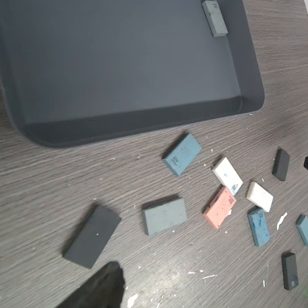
> Check the photo: how much farther is the surface at x=235, y=64 than the storage box seen at x=121, y=124? Round it.
About 7 centimetres.
> Along the viewing direction, how far away is the surface at x=49, y=162? Round it.
About 24 centimetres.
> the depth at the surface at x=212, y=97? Round it.
About 31 centimetres.
> Let me check the distance from the storage box seen at x=121, y=124 to the surface at x=94, y=11. Round it.
About 11 centimetres.
